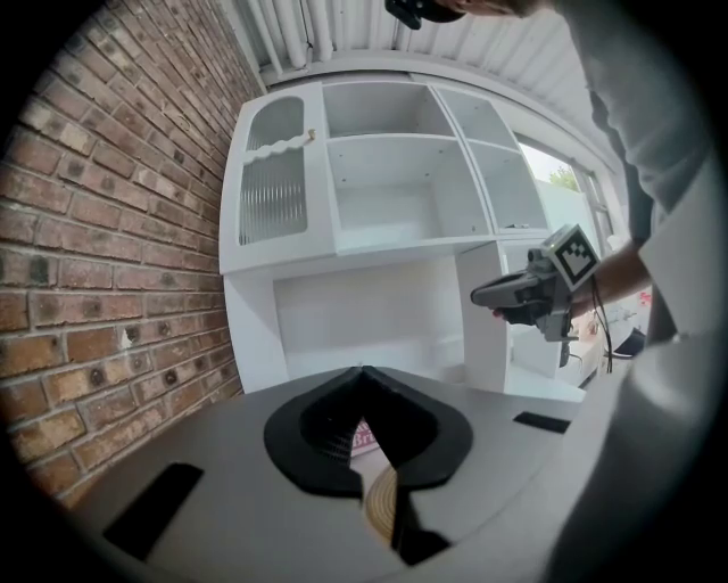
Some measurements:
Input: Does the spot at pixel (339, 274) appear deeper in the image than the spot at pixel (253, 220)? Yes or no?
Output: Yes.
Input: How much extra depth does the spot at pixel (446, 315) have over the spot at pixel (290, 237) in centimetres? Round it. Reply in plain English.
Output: The gap is 35 centimetres.
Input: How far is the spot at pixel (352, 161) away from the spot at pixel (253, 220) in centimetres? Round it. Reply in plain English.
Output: I'd say 34 centimetres.
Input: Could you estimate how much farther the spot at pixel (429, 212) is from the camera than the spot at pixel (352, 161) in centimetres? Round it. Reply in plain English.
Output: My estimate is 16 centimetres.
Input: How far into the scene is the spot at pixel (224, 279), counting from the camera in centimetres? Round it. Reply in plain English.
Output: Approximately 35 centimetres.
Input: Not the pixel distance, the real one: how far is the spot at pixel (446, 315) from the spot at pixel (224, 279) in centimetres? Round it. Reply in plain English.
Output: I'd say 79 centimetres.
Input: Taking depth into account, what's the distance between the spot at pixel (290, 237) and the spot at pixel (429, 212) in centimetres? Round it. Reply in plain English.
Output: Straight line: 53 centimetres.
